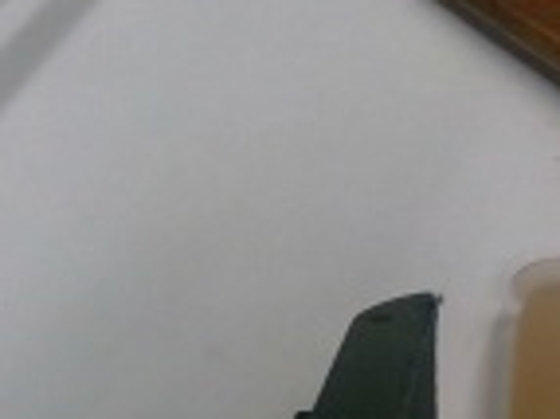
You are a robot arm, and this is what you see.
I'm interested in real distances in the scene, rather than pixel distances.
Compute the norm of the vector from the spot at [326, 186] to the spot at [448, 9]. 51 mm
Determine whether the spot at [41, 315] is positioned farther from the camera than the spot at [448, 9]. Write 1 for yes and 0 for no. 0
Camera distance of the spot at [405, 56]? 175 mm
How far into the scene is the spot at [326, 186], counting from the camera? 159 mm
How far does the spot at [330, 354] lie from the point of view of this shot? 140 mm
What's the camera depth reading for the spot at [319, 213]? 156 mm
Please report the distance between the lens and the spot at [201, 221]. 158 mm
